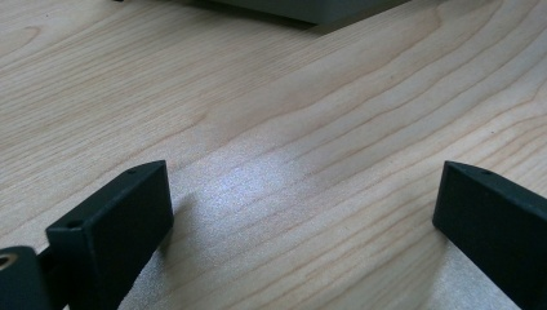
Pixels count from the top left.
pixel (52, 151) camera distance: 14 cm
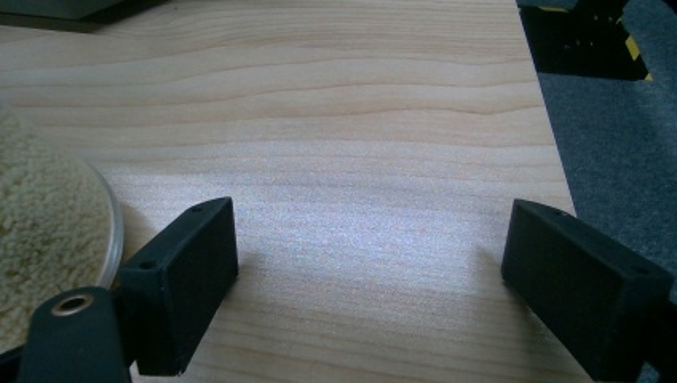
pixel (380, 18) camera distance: 19 cm
